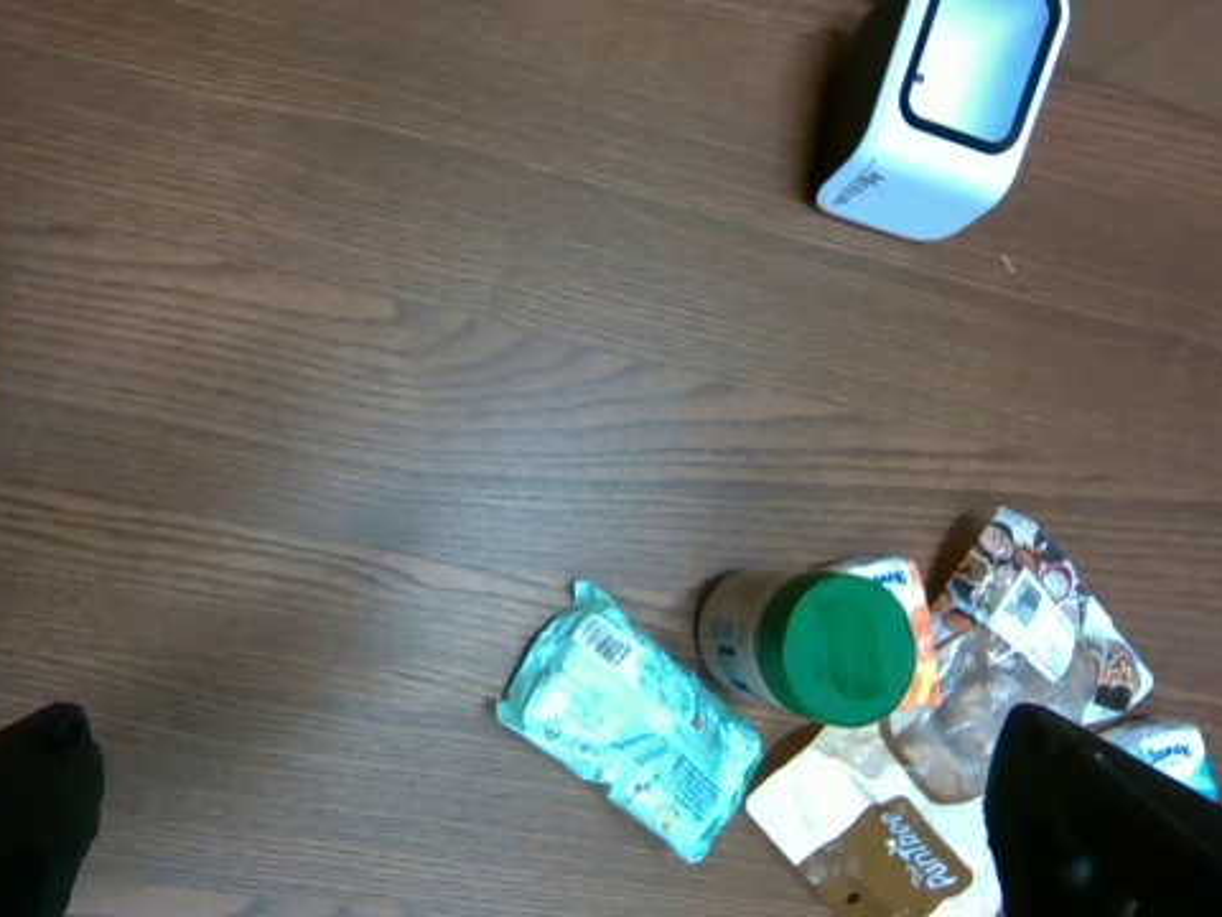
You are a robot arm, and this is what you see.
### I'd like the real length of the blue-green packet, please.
About 4.8 inches.

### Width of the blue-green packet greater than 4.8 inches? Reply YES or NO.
NO.

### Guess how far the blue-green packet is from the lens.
About 15.4 inches.

